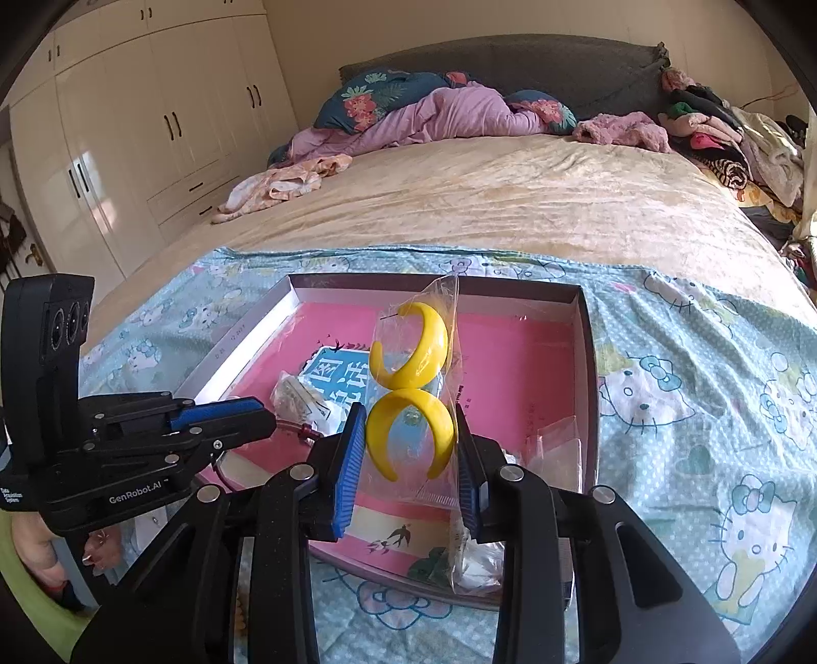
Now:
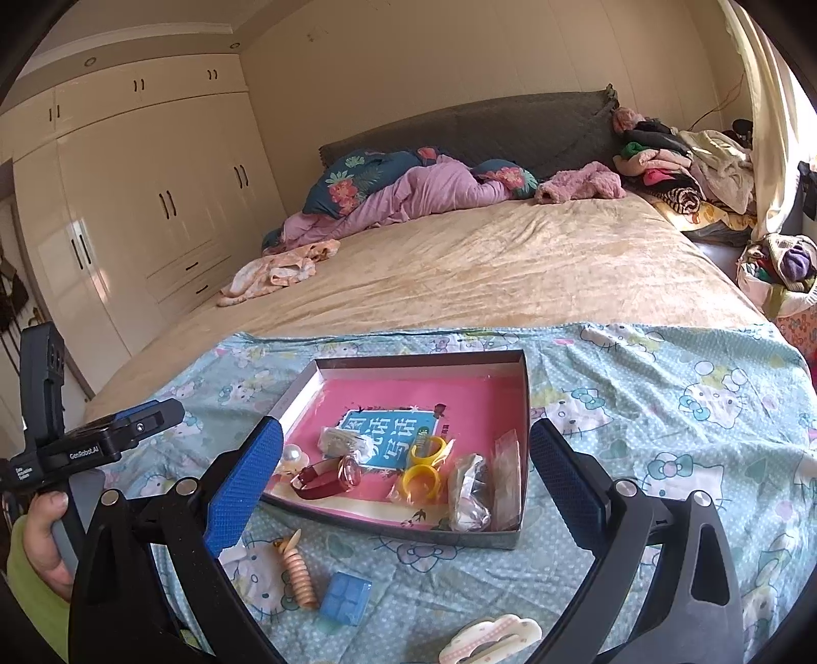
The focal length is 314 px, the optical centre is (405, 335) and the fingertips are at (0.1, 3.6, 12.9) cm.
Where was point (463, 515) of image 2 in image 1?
[473, 562]
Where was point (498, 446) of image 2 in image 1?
[542, 439]
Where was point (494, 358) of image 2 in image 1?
[535, 291]
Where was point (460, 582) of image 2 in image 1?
[449, 652]
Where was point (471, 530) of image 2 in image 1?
[481, 589]
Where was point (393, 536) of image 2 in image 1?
[353, 569]
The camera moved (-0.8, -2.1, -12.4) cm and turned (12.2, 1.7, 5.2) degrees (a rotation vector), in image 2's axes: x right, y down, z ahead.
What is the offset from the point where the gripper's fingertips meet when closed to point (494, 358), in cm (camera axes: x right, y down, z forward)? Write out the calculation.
Same point in image 1: (535, 291)
Lens distortion: too large to triangulate
Depth by eye ~ 37.4 cm
Right of the camera ~ 10.9 cm
Down from the camera ~ 2.8 cm
Offset = (right, down, depth) - fingertips = (10.9, 2.8, 37.4) - (0.1, 3.6, 12.9) = (10.8, -0.8, 24.5) cm
Between the fingers? no
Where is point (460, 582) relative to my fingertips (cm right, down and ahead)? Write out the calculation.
Same point in image 1: (449, 652)
Lens distortion: too large to triangulate
Depth by eye ~ 18.2 cm
Right of the camera ~ 4.2 cm
Down from the camera ~ 18.9 cm
Offset = (right, down, depth) - fingertips = (4.2, 18.9, 18.2) - (0.1, 3.6, 12.9) = (4.1, 15.3, 5.3) cm
Between the fingers? no
